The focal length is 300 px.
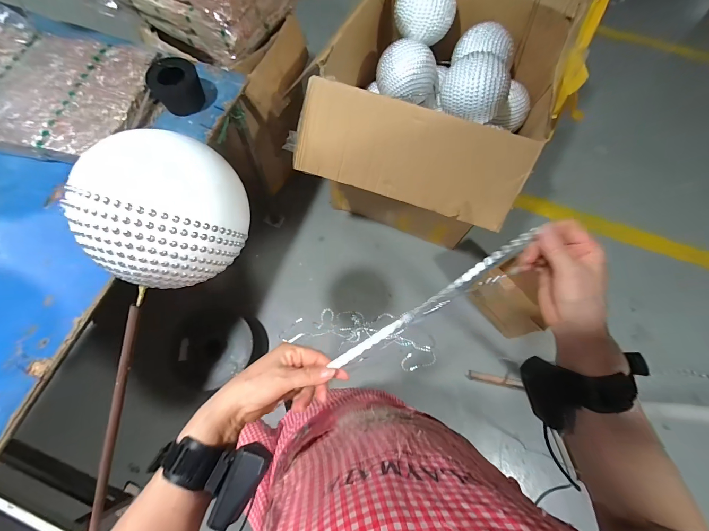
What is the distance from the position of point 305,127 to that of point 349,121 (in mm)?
129

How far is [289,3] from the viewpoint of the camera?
1.001m

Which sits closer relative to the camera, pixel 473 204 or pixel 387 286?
pixel 473 204

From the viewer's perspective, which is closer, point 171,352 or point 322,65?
point 322,65

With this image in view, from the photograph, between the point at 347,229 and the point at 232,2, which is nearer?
the point at 232,2

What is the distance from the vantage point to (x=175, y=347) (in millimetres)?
1068

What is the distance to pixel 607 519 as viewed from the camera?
30.6 centimetres

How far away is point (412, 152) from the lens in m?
0.886

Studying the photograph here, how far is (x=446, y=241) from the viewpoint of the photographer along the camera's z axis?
1.430 meters

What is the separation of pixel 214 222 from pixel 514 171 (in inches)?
30.67

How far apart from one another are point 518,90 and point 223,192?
124.5 centimetres

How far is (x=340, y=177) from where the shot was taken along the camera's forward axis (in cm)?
92.2

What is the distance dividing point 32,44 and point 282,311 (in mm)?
1089

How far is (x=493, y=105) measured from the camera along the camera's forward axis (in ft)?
2.996

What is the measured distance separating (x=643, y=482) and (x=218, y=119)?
1.003 metres

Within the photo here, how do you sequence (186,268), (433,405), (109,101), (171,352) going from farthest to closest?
(433,405) → (171,352) → (109,101) → (186,268)

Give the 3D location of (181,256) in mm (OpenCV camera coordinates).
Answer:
(-197, -10, 344)

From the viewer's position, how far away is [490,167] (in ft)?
2.722

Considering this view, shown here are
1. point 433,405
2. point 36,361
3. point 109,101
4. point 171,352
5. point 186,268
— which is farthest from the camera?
point 433,405

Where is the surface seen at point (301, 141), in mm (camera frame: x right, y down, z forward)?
(-157, -365, 887)

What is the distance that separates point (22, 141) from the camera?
2.287ft

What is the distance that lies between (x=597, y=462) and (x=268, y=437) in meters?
0.583

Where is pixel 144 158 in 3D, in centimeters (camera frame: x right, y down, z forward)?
(-22.0, -11.2, 31.6)
